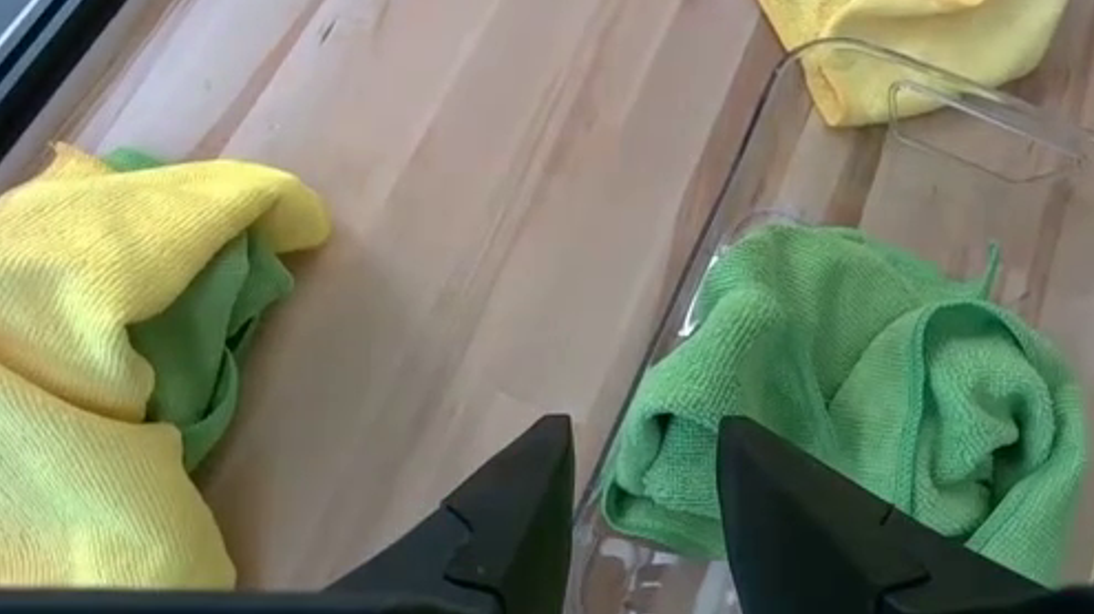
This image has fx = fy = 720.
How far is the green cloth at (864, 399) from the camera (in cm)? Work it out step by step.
True size ≈ 15.6 cm
Opposite edges: (640, 383), (1084, 415)
Apparent size = √((1084 − 640)² + (415 − 383)²) = 445 px
Depth = focal length × true size / apparent size = 720 × 15.6 / 445 = 25.2 cm
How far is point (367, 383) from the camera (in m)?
0.328
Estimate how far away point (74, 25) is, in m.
0.368
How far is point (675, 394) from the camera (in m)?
0.230
